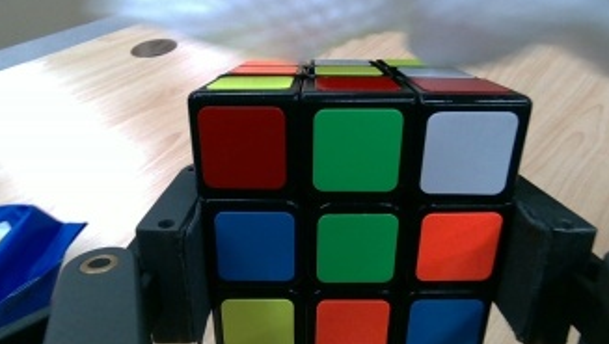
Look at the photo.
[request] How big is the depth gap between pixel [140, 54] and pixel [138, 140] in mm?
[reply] Around 126 millimetres, I think.
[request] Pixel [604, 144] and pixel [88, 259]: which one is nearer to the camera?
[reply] Pixel [88, 259], by the look of it.
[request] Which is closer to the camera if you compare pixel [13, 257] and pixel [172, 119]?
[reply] Looks like pixel [13, 257].
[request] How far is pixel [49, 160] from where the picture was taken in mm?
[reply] Depth: 287 millimetres.
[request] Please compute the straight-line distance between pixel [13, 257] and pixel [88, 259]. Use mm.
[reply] Estimated: 130 millimetres.
